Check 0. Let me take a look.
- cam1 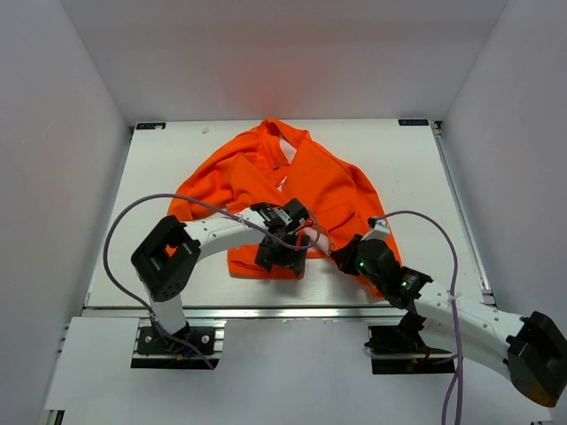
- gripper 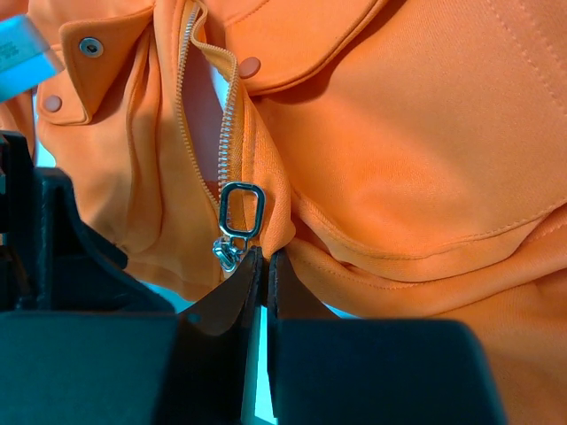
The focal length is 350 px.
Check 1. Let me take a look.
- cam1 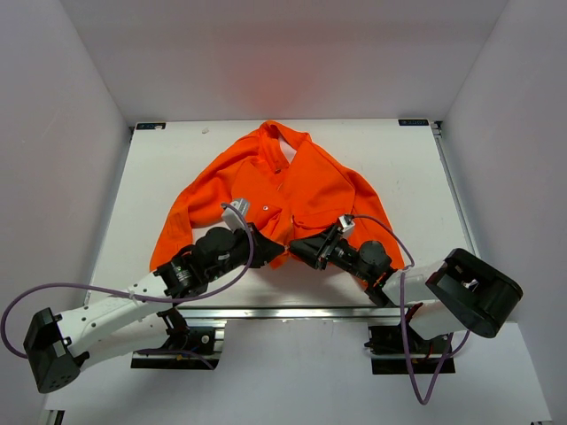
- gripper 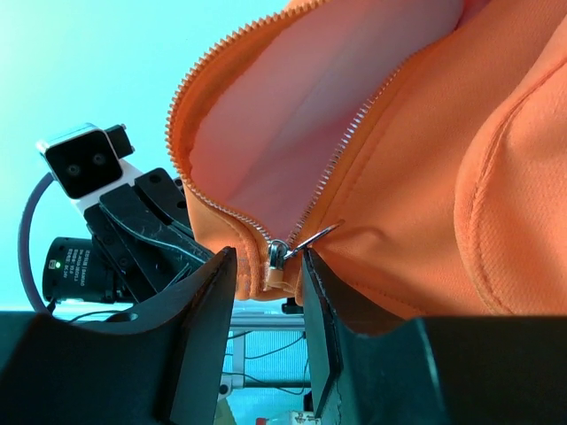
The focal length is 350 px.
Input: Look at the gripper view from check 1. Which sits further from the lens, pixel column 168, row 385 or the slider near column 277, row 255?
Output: slider near column 277, row 255
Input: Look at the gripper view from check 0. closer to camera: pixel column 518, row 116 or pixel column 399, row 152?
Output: pixel column 518, row 116
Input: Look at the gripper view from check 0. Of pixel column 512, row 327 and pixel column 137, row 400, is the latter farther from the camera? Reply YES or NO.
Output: NO
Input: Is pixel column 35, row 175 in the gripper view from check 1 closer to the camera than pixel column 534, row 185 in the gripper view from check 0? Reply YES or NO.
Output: NO
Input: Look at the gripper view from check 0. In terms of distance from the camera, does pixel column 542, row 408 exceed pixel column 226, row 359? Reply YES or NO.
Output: YES
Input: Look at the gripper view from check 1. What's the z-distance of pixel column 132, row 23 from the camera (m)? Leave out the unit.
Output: 0.651
